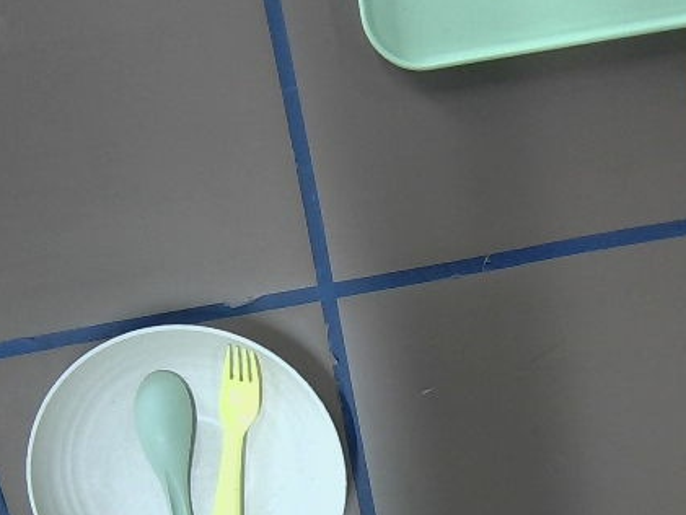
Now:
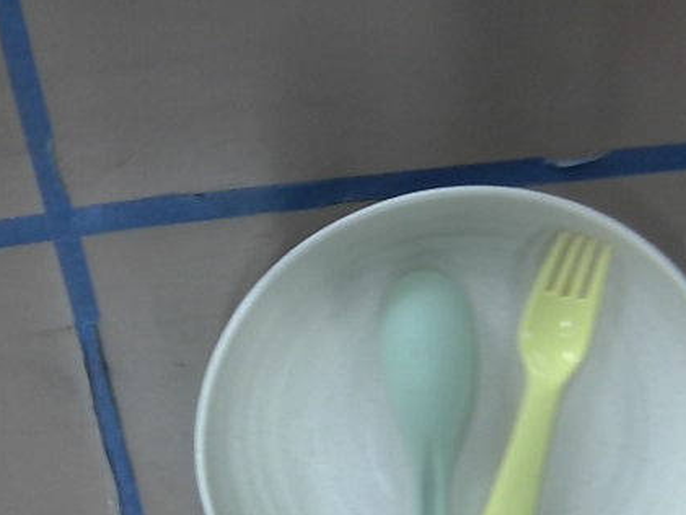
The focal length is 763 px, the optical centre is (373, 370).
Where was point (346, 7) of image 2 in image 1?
[99, 234]
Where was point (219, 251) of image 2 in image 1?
[43, 368]
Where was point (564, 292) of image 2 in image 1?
[240, 379]
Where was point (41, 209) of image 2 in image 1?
out of view
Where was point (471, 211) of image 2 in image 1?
[178, 336]
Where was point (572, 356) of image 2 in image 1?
[249, 416]
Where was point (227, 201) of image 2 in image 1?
[45, 340]
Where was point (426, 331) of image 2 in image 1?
[162, 406]
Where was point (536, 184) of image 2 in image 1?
[218, 319]
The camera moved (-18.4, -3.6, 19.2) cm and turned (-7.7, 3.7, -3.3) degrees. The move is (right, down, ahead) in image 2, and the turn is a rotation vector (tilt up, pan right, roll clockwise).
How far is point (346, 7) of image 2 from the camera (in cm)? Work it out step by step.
Match in image 1: (99, 234)
Lens distortion: small
Without the rotation = (99, 234) rotated by (7.7, -3.7, 3.3) degrees = (43, 102)
Parallax in x = 43 - 346 = -303 px
Pixels from centre = 43 - 373 = -330 px
Depth = (focal length × move right - pixels from centre × move ahead) / parallax = (763 × (-18.4) - (-330) × 19.2) / (-303) = (-14039.2 - (-6336)) / (-303) = -7703.2 / (-303) = 25.4 cm
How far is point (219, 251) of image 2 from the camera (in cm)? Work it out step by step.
Match in image 1: (43, 368)
Lens distortion: small
Without the rotation = (43, 368) rotated by (7.7, -3.7, 3.3) degrees = (-18, 242)
Parallax in x = -18 - 219 = -237 px
Pixels from centre = -18 - 373 = -391 px
Depth = (focal length × move right - pixels from centre × move ahead) / parallax = (763 × (-18.4) - (-391) × 19.2) / (-237) = (-14039.2 - (-7507.2)) / (-237) = -6532 / (-237) = 27.6 cm
